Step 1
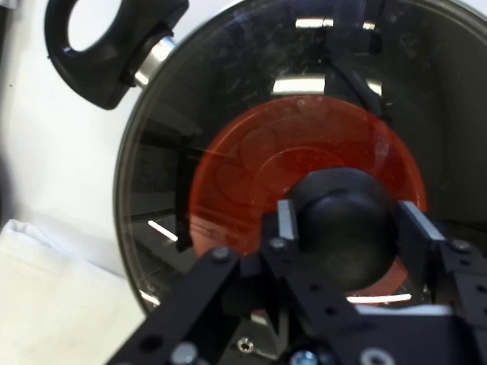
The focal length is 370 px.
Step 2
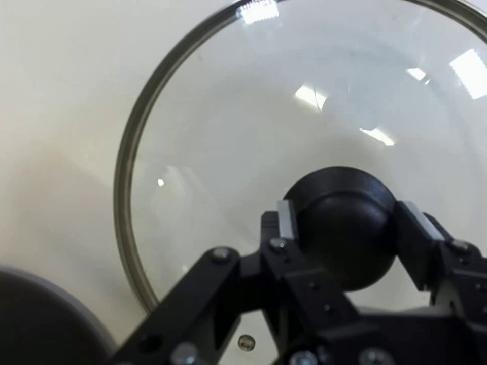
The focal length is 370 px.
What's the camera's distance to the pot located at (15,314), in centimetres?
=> 26.2cm.
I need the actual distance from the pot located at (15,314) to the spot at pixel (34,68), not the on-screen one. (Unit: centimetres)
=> 17.3cm.
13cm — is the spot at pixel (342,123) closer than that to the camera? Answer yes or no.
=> No.
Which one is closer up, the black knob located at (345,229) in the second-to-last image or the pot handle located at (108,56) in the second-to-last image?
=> The black knob.
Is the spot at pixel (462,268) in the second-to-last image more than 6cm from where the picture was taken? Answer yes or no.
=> Yes.
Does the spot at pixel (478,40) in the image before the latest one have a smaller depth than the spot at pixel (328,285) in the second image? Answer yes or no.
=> No.
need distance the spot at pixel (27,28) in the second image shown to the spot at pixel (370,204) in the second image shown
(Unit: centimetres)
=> 27.5cm.
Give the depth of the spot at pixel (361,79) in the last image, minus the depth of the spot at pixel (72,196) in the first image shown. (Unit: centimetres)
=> -12.2cm.
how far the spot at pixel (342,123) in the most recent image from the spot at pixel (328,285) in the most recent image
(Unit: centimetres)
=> 14.2cm.
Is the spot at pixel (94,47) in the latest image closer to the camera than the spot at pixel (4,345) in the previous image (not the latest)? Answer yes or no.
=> Yes.
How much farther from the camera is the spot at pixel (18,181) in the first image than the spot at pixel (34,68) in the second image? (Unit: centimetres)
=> 5.6cm.
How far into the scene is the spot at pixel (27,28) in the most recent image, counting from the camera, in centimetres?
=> 28.4cm.
